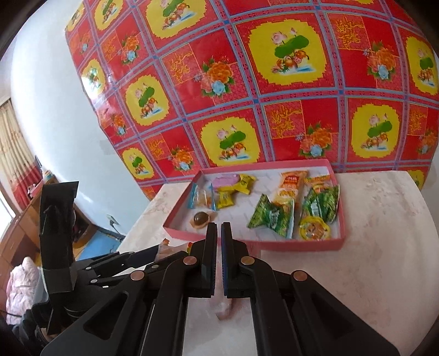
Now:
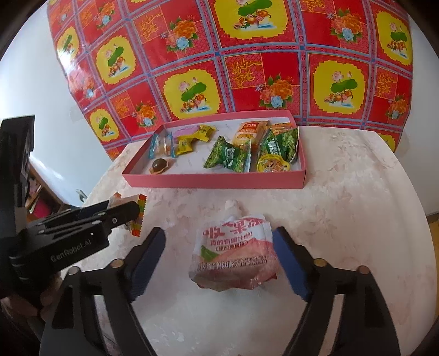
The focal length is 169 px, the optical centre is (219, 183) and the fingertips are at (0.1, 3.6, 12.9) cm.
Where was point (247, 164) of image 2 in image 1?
[290, 228]
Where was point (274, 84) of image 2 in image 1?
[314, 133]
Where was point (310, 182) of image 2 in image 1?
[346, 242]
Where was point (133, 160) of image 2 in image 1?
[173, 210]
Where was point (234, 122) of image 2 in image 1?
[274, 171]
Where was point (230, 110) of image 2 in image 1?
[270, 159]
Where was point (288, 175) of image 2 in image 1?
[328, 241]
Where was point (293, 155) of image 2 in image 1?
[333, 217]
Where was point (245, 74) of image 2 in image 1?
[285, 123]
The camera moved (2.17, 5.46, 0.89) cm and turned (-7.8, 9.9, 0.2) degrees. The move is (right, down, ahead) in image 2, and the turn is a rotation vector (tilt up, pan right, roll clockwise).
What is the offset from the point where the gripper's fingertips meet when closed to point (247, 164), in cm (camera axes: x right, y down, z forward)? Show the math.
Same point in image 1: (290, 228)
Lens distortion: too large to triangulate
Depth ≈ 21.8 cm
Right of the camera = (x − centre x) × depth ÷ focal length = (247 − 219) × 21.8 ÷ 169 = 3.6 cm
Down from the camera = (y − centre y) × depth ÷ focal length = (164 − 183) × 21.8 ÷ 169 = -2.5 cm
Offset = (right, down, depth) − fingertips = (3.6, -2.5, 21.8) − (0.1, 3.6, 12.9) = (3.5, -6.1, 8.9) cm
If I closed now, would that point be between the fingertips? no
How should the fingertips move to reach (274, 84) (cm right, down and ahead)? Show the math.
Same point in image 1: (314, 133)
Lens distortion: too large to triangulate
Depth ≈ 25.4 cm
Right of the camera ≈ 9.9 cm
Down from the camera ≈ -17.9 cm
Offset = (right, down, depth) − fingertips = (9.9, -17.9, 25.4) − (0.1, 3.6, 12.9) = (9.8, -21.5, 12.5) cm
If I closed now, would that point be between the fingertips? no
